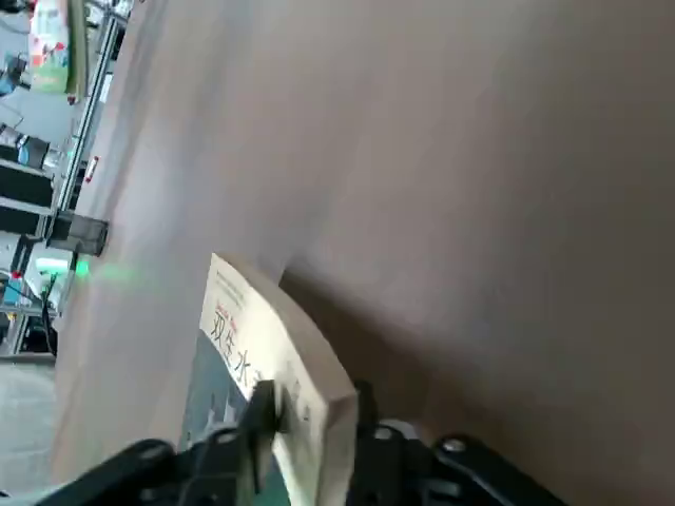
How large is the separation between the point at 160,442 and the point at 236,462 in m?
0.024

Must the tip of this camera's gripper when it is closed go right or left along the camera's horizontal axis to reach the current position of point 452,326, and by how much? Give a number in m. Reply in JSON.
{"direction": "right", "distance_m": 0.049}

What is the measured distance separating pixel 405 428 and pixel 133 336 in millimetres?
446

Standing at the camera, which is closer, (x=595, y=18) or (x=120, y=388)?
(x=595, y=18)

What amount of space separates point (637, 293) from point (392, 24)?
6.94 inches

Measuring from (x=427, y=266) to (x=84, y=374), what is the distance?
0.764 meters

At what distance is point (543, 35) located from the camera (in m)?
0.139

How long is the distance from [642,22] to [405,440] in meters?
0.134

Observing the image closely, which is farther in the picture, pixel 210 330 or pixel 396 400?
pixel 210 330

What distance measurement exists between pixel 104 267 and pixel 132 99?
0.495m

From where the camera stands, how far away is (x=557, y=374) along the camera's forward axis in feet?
0.371

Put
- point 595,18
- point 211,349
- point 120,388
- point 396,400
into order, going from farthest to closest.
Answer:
point 120,388 → point 211,349 → point 396,400 → point 595,18

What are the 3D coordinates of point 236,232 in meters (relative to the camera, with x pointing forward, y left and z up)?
(0.315, 0.079, 0.017)

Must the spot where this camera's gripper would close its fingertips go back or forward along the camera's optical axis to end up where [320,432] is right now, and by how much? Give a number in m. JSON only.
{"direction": "back", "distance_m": 0.038}

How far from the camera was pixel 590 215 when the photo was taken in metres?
0.115

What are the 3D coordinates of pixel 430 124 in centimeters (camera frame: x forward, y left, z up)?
(17.4, -3.9, 5.5)

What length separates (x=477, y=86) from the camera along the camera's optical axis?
0.158m

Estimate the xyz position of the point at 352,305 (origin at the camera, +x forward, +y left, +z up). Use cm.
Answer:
(18.8, -0.6, -2.3)

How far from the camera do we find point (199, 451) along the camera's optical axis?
0.336 feet

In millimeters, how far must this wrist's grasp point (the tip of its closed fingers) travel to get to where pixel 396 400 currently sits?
31

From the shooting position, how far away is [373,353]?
171mm

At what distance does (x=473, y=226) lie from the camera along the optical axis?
146mm

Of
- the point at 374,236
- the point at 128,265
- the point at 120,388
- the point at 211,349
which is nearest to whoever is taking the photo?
the point at 374,236

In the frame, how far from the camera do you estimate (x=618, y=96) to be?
11.6 centimetres

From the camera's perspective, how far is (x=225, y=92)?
421 mm

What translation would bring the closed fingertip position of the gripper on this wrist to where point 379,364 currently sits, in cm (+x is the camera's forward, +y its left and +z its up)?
(1.2, -2.5, 1.0)
